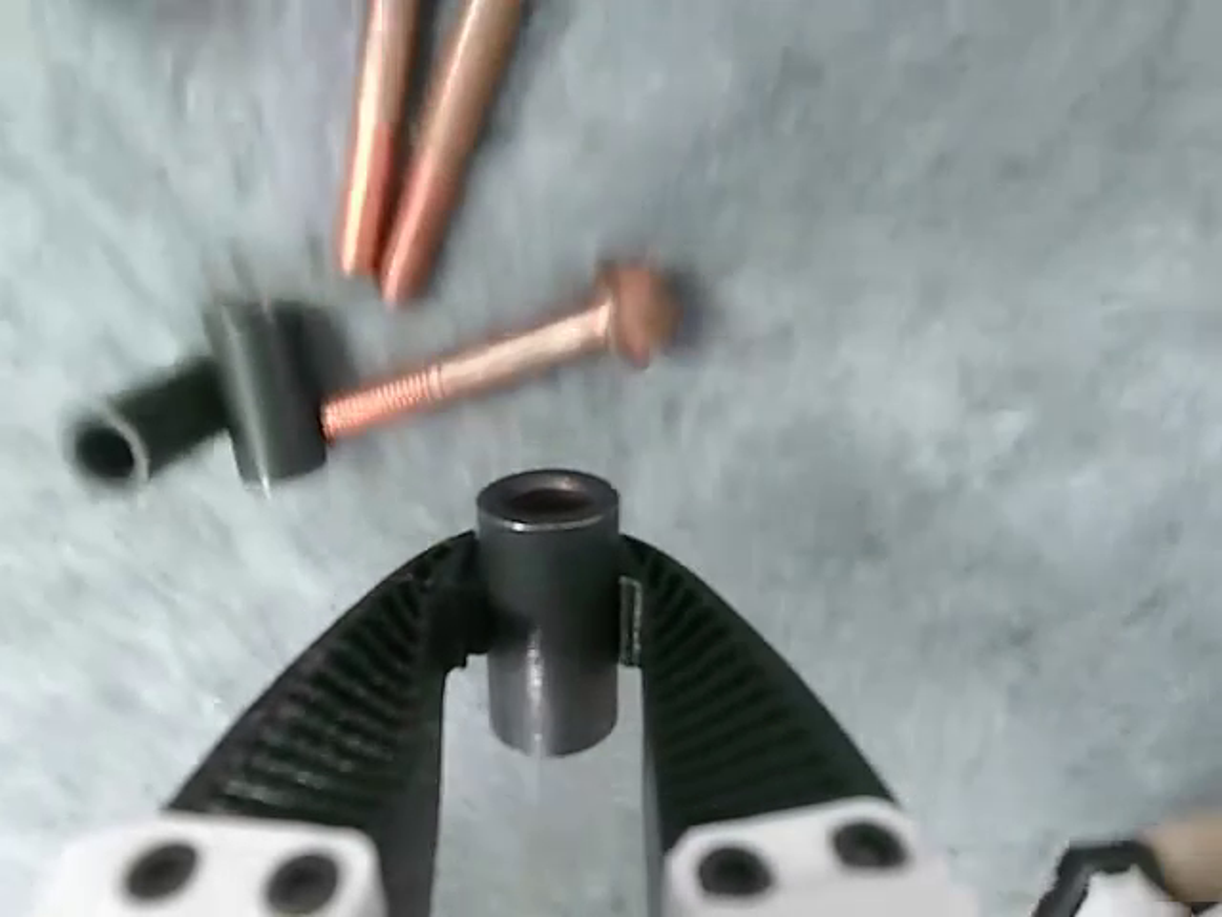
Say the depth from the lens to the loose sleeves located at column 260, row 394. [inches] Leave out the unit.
6.3
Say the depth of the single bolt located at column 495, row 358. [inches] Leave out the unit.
6.2
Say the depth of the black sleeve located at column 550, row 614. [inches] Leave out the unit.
4.8
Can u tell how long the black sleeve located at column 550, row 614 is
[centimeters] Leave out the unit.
4.3
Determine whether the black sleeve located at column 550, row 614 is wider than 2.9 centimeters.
no
